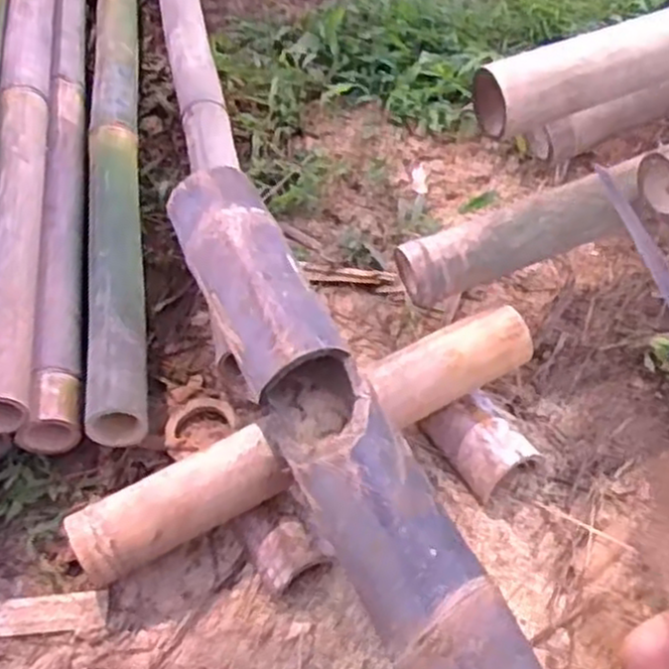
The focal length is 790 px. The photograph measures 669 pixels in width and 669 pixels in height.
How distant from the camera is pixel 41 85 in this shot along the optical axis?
1153 mm

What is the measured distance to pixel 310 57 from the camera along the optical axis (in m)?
1.34

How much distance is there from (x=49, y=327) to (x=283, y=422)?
12.36 inches

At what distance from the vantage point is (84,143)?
3.773 feet

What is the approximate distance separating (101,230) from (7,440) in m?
0.29

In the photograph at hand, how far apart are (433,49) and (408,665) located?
1028 mm

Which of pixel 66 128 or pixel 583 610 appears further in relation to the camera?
pixel 66 128

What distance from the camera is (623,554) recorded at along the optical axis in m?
0.77

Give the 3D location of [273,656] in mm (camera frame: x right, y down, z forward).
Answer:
(-56, 296, 724)

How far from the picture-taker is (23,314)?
0.86m

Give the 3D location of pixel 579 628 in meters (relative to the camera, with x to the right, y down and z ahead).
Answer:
(0.228, 0.275, 0.729)

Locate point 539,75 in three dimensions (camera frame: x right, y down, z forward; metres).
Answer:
(0.174, -0.219, 0.674)

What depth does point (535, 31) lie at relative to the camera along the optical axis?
1.32 metres

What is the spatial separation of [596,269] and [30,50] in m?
0.85

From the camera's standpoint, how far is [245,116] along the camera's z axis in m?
1.24

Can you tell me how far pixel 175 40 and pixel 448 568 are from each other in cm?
99.7

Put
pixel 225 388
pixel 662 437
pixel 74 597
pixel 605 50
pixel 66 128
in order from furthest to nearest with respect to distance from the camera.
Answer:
1. pixel 66 128
2. pixel 225 388
3. pixel 662 437
4. pixel 74 597
5. pixel 605 50

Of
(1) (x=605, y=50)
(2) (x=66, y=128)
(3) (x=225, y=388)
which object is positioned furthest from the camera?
(2) (x=66, y=128)

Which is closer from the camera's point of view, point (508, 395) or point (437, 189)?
point (508, 395)

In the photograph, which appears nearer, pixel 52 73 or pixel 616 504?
pixel 616 504

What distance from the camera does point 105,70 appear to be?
1245mm

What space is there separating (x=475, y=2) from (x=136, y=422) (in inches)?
38.61

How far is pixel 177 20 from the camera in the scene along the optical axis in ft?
4.31
